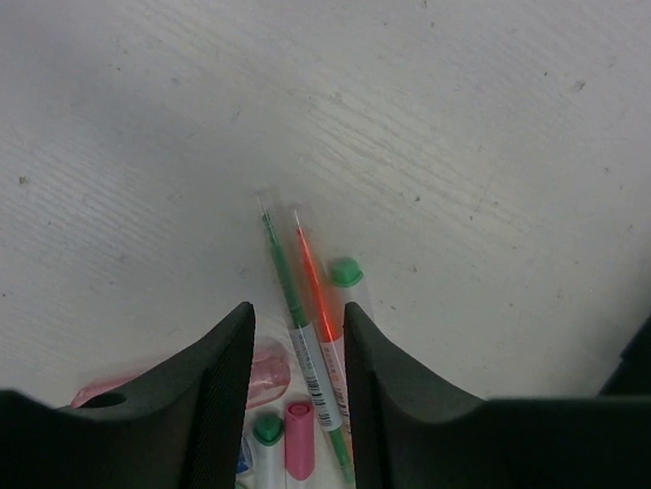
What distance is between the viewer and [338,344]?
180mm

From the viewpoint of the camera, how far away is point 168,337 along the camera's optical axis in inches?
7.00

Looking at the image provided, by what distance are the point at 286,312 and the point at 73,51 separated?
0.117m

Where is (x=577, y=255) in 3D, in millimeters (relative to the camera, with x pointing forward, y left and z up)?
(188, -103, -4)

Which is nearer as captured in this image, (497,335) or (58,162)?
(58,162)

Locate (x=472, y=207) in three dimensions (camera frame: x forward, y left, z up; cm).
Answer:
(17.9, -5.7, 1.4)

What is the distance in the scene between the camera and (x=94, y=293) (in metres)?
0.171

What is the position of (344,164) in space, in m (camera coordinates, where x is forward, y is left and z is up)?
(0.170, -0.007, 0.029)

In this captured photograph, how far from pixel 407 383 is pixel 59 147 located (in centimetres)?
14.3

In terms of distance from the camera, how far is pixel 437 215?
0.584ft

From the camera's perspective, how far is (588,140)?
0.583ft

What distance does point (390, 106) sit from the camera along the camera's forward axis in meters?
0.167

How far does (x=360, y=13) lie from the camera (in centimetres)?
15.9

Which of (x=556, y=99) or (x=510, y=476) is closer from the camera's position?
(x=510, y=476)

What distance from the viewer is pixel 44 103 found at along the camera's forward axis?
15.4 cm

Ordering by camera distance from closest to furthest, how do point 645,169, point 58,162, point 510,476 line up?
point 510,476 < point 58,162 < point 645,169

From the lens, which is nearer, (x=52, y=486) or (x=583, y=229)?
(x=52, y=486)

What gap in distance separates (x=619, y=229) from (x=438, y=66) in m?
0.101

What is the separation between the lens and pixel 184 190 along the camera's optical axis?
16.6cm

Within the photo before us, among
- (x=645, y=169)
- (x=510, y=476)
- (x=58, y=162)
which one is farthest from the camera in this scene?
(x=645, y=169)

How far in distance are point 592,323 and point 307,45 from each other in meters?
0.163

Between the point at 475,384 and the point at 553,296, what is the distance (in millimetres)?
50

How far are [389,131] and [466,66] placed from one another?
1.40 inches
